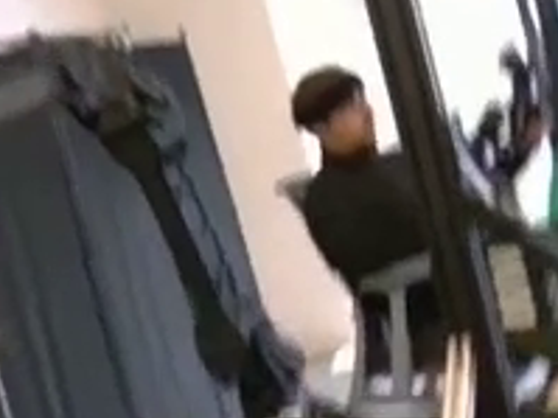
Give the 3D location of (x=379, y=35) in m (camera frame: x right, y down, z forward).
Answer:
(0.080, -0.143, 0.801)

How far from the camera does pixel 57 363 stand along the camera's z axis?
303.0cm

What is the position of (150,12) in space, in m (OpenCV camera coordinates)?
(-0.553, -0.816, 3.894)

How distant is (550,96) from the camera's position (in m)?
2.331

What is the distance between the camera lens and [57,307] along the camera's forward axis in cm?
308.0

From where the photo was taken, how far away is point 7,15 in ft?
11.242

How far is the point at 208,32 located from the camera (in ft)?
12.725

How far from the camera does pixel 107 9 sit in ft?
12.796

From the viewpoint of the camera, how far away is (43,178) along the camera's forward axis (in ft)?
10.363

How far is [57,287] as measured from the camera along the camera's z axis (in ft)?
10.167

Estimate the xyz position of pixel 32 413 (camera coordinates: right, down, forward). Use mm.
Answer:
(-817, 674, 2898)

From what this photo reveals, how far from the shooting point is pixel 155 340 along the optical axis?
3495mm
